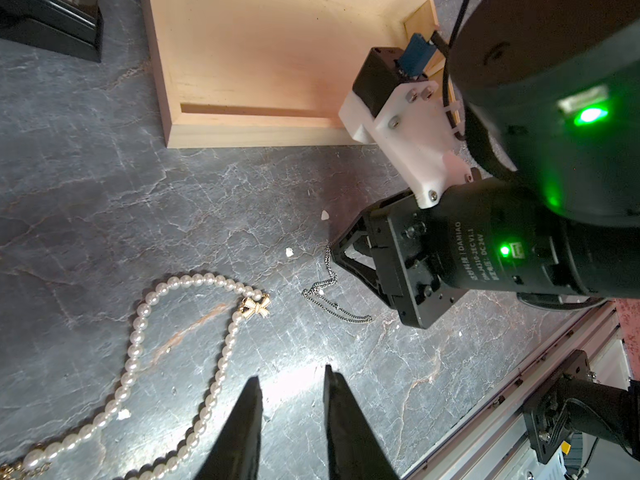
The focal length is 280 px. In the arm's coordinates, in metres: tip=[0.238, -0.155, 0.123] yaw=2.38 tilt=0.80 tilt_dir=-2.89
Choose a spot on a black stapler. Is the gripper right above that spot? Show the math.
Black stapler: at (43, 15)
Spot straight below the gripper: (216, 336)
Offset right in the picture ≈ -0.106 m
Offset up in the picture ≈ 0.165 m
Picture right, in the arm's axes = (cos(yaw), sin(yaw)) = (cos(2.38), sin(2.38)) = (-0.724, 0.690)
Picture up, in the arm's axes = (-sin(yaw), cos(yaw)) = (-0.690, -0.724)
Move = offset right × picture right + offset up × picture up = -0.106 × (-0.724, 0.690) + 0.165 × (-0.690, -0.724) = (-0.037, -0.193) m
Goal = tip + move = (0.238, -0.155) + (-0.037, -0.193) = (0.201, -0.348) m
Distance to move = √((-0.037)² + (-0.193)²) = 0.197 m
Lined up (within 0.02 m)? 0.197 ≥ 0.02, so no
